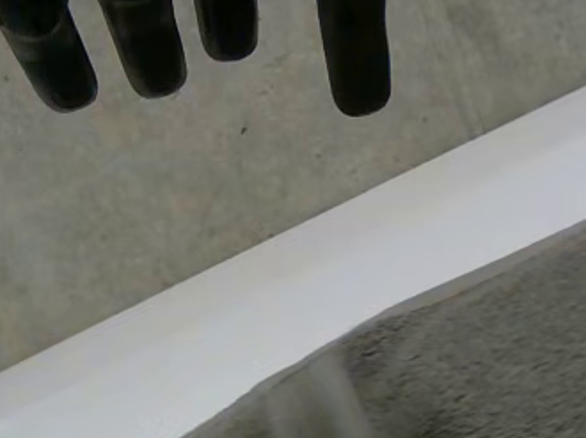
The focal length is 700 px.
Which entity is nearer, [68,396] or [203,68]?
[68,396]

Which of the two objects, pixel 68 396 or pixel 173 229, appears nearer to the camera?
pixel 68 396

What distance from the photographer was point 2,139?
0.618 metres

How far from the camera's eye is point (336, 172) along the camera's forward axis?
0.666m

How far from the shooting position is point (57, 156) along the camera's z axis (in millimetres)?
627

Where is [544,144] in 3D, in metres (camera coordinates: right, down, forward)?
(0.203, -0.060, 0.552)

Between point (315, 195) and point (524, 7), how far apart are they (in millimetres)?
272

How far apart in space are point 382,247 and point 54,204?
307mm

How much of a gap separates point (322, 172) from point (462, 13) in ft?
0.657

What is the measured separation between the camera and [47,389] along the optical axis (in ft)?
1.730

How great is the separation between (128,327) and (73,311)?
0.265 ft

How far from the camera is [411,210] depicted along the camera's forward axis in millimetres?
543

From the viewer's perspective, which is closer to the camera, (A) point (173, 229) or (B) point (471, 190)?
(B) point (471, 190)

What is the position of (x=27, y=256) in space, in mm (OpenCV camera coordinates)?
(-231, 34, 635)

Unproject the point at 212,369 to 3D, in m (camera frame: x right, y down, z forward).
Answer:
(-0.048, 0.091, 0.419)

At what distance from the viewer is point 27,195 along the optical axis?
0.628 metres

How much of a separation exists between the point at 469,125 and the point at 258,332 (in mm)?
349

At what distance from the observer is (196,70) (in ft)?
2.078

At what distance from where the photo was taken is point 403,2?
2.141 feet

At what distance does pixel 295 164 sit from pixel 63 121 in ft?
0.667

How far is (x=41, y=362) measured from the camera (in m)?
0.607
